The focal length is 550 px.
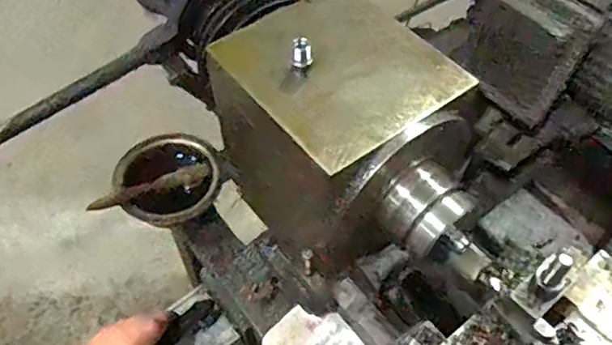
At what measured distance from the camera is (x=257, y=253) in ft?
2.26

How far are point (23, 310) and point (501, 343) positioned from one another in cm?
131.5

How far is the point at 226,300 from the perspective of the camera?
69.6 cm

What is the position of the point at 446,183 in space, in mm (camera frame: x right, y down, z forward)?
(181, 14, 711)

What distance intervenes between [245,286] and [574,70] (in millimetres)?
446

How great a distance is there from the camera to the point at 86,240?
68.15 inches

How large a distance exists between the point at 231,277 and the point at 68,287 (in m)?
0.94

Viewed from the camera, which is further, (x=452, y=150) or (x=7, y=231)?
(x=7, y=231)

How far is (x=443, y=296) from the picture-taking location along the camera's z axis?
0.56 m

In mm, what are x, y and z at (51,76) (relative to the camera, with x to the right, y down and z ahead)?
(-371, -140, 807)

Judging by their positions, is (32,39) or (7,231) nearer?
(32,39)

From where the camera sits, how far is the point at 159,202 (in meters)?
0.70

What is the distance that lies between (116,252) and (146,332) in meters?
1.09

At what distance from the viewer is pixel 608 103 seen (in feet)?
1.94

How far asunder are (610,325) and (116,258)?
1.37m

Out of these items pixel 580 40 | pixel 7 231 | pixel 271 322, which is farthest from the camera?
pixel 7 231

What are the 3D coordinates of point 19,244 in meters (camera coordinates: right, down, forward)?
(-0.851, 0.215, 1.639)

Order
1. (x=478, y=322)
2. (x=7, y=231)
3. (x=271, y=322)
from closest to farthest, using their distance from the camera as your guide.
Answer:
(x=478, y=322) < (x=271, y=322) < (x=7, y=231)

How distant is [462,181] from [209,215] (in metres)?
0.33

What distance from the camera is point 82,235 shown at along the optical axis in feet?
5.67

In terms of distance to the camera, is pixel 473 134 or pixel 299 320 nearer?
pixel 299 320

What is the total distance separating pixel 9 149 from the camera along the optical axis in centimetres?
167.8

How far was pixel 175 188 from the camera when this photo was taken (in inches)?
28.04
